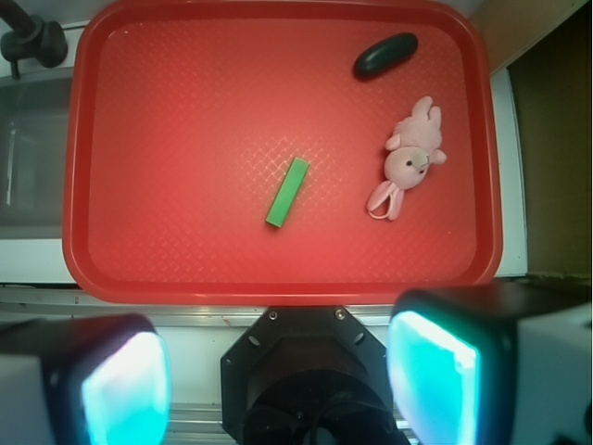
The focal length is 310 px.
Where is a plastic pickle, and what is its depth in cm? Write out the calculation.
Location: (384, 56)
Edge pixels: (378, 43), (392, 68)
Apparent span = √((392 − 378)² + (68 − 43)²) = 29 px
Physical span ≈ 2.8 cm
Depth = focal length × physical span / apparent span = 310 × 2.8 / 29 = 29.9 cm
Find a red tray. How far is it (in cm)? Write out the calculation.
Location: (185, 278)
Edge pixels: (67, 152), (495, 152)
Apparent span = 495 − 67 = 428 px
Physical span ≈ 42.4 cm
Depth = focal length × physical span / apparent span = 310 × 42.4 / 428 = 30.7 cm
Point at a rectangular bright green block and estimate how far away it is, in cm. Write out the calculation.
Location: (288, 191)
Edge pixels: (272, 225), (302, 159)
Apparent span = √((302 − 272)² + (225 − 159)²) = 72 px
Physical span ≈ 6.6 cm
Depth = focal length × physical span / apparent span = 310 × 6.6 / 72 = 28.4 cm
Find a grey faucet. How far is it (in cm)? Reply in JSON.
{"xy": [32, 38], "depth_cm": 27.3}
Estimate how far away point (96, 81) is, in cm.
30.4
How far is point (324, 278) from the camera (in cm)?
29.9
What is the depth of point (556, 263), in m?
0.28
